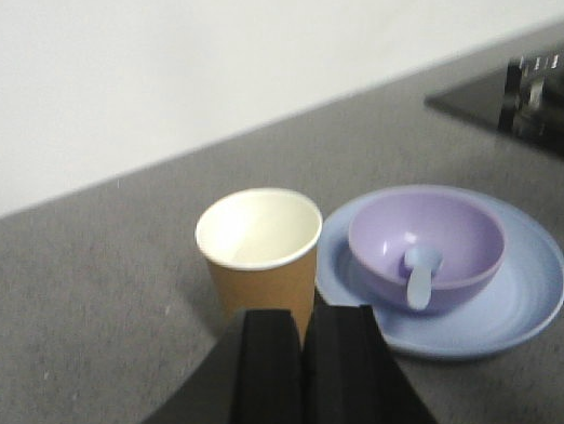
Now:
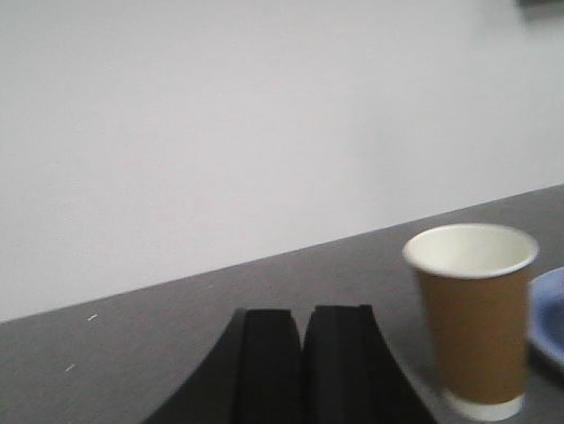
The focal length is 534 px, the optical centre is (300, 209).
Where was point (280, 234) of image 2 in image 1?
[70, 170]
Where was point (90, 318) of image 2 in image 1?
out of view
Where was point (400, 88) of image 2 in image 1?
out of view
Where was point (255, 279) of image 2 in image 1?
[43, 229]
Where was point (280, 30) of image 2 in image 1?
out of view
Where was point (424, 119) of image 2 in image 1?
[224, 28]
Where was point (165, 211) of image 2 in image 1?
out of view
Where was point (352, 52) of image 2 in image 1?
out of view
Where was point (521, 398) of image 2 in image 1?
hidden
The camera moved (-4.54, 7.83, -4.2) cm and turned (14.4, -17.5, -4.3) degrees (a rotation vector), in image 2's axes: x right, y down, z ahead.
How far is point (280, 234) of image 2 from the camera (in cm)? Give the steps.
Match in image 1: (70, 170)
Lens distortion: small
With the camera's turn undone = (70, 170) rotated by (-14.4, 17.5, 4.3) degrees = (243, 294)
Parallax in y = 294 - 234 = 60 px
Pixels from centre = 294 - 209 = 85 px
Depth = (focal length × move down - pixels from centre × move ahead) / parallax = (534 × 7.83 - 85 × (-4.2)) / 60 = (4181.22 - (-357)) / 60 = 4538.22 / 60 = 75.6 cm
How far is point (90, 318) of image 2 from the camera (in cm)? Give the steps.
Match in image 1: out of view, so can't triangulate
Estimated depth ≈ 65.1 cm
